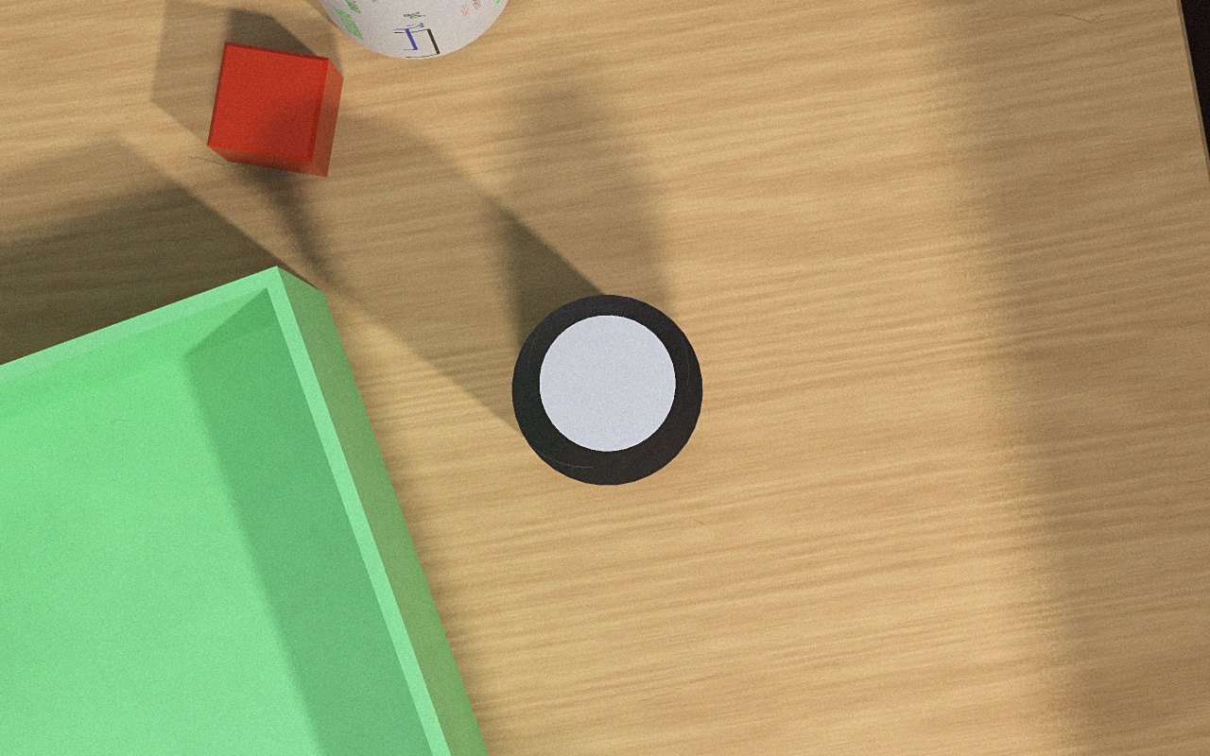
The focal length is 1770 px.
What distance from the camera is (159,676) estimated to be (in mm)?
517

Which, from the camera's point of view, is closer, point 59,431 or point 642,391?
point 642,391

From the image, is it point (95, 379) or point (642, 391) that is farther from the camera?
point (95, 379)

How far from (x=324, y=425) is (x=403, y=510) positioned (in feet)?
0.26

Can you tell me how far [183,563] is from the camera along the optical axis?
0.52 m

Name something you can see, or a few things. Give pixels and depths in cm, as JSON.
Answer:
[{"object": "block", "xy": [275, 109], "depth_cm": 49.8}]

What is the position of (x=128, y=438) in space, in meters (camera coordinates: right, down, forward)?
(-0.140, 0.018, 0.520)

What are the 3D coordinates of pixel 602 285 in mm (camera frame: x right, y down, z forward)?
(-1, -27, 525)

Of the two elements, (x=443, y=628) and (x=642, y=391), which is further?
(x=443, y=628)

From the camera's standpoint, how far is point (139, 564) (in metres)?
0.52

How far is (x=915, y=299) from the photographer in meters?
0.53

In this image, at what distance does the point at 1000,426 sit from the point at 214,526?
0.767 feet

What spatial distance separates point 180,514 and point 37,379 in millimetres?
72

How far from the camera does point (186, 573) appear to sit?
1.702ft

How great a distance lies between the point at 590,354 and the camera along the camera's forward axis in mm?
390

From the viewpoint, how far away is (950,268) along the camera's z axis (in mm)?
526

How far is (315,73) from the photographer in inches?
19.60

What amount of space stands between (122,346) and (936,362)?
23.3cm
